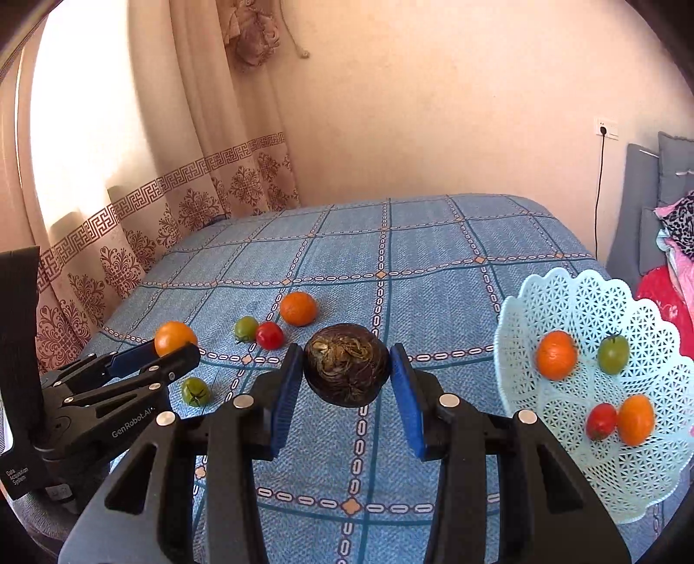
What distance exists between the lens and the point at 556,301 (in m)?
0.18

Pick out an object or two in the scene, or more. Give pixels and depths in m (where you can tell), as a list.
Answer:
- orange tomato (636, 419)
- cable (598, 195)
- red tomato (601, 421)
- green tomato (613, 354)
- pale blue lattice basket (577, 460)
- dark brown round fruit (346, 363): 0.109 m

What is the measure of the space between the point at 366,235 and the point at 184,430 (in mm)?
387

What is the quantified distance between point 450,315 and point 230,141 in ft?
2.71

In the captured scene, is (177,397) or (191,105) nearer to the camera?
(177,397)

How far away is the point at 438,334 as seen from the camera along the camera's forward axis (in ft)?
0.77

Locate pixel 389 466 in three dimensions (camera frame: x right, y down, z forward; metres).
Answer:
(0.031, 0.125, 0.151)

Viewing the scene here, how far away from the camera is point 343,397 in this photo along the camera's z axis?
110 millimetres

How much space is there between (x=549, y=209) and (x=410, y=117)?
772 mm

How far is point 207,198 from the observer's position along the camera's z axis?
66.5 centimetres

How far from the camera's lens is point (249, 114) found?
3.023ft

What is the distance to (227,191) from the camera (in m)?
0.81

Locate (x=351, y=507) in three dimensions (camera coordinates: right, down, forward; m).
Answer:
(0.005, 0.148, 0.131)

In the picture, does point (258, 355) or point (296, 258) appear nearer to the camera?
point (258, 355)

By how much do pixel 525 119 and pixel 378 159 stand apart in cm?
69.4

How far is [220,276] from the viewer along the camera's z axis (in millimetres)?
394

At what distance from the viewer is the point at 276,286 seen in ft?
1.16

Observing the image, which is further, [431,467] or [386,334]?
[386,334]
